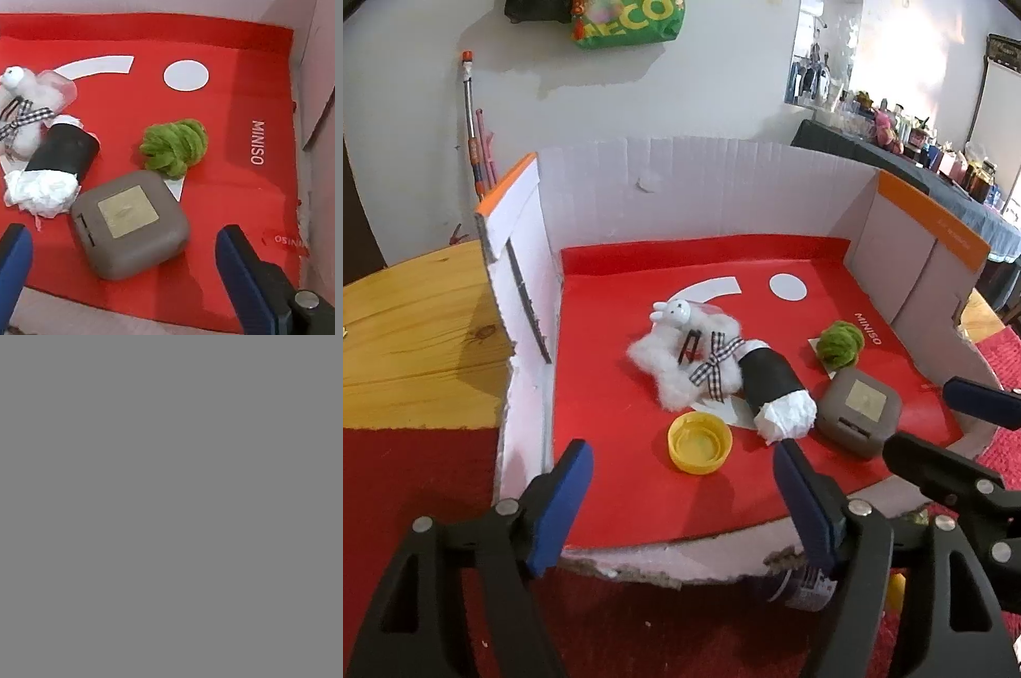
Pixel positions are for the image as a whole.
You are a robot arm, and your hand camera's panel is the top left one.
What depth would a depth sensor at the camera report for the grey case at pixel (132, 224)? The depth is 5.8 inches.
Quick one: the green yarn ball at pixel (175, 144) or the fluffy white toy at pixel (14, 117), which is farther out from the camera? It would be the fluffy white toy.
Could a parallel gripper set to 3 inches close around the green yarn ball at pixel (175, 144)? Yes
Judging by the image, how wide do you think the grey case at pixel (132, 224) is? Close to 1.9 inches.
Distance between the fluffy white toy at pixel (14, 117) and the green yarn ball at pixel (175, 144) please It's about 3.9 inches.
